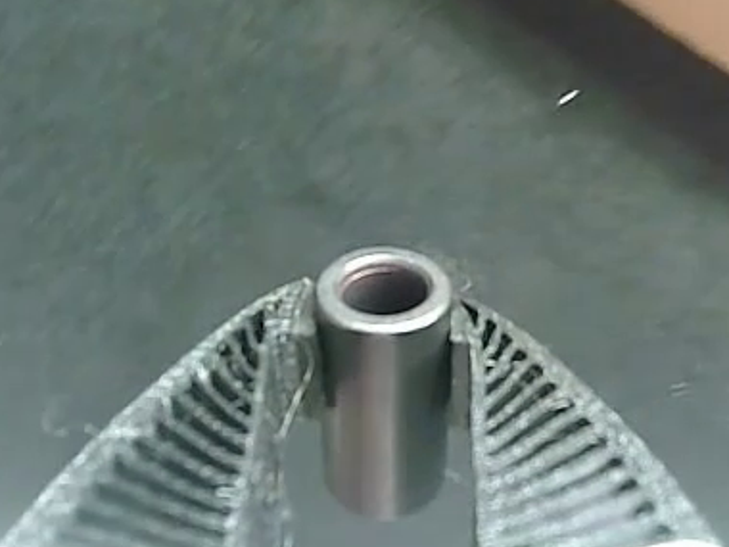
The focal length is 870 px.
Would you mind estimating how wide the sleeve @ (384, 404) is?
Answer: 1.8 cm
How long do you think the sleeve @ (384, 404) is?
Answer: 4.2 cm
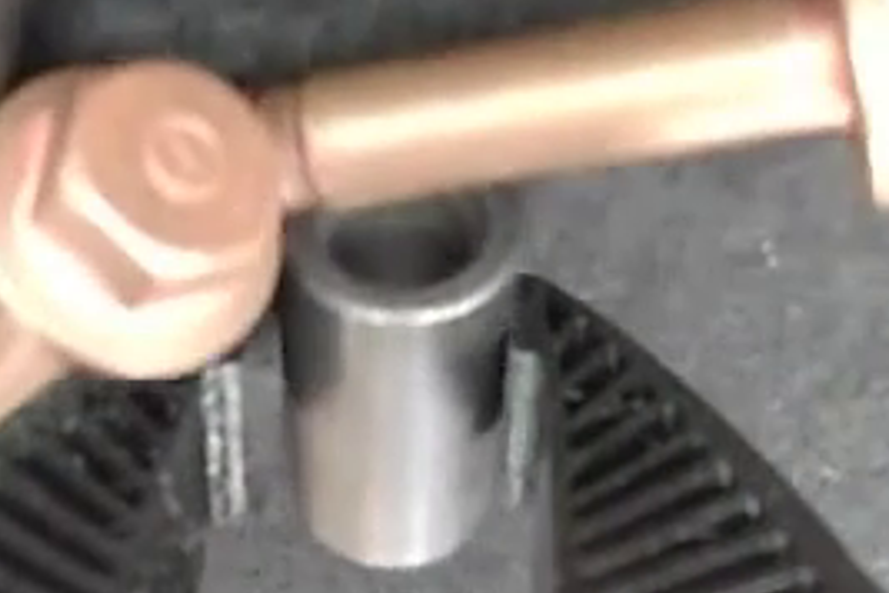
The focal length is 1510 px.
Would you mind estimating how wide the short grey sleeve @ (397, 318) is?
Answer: 1.8 cm
